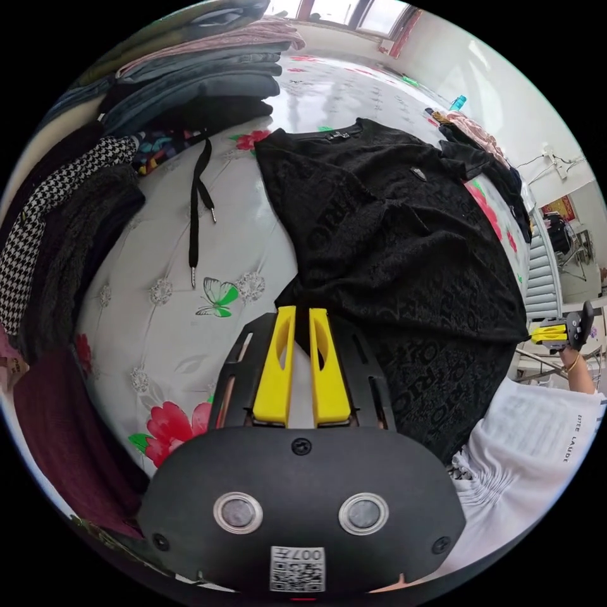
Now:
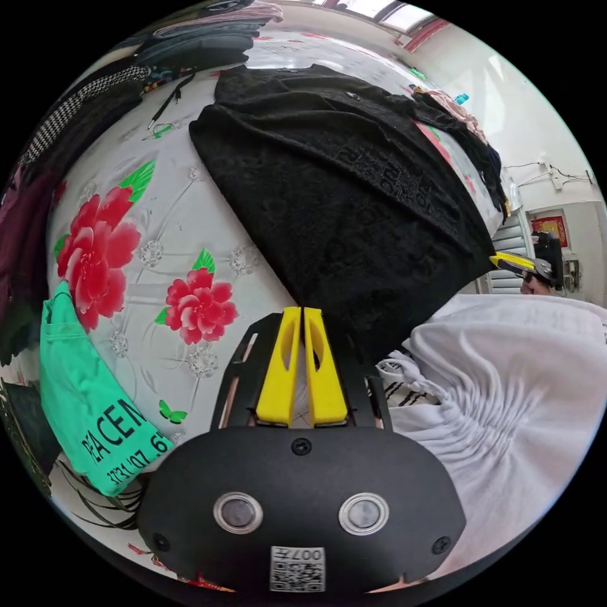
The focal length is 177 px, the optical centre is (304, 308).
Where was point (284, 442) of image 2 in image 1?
on the gripper
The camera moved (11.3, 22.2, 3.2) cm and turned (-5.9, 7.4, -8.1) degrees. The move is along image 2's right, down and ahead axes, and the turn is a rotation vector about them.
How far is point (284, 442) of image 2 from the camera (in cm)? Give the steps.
Same point in image 1: it moves with the camera, so can't triangulate
Depth by eye ≈ 4.7 cm
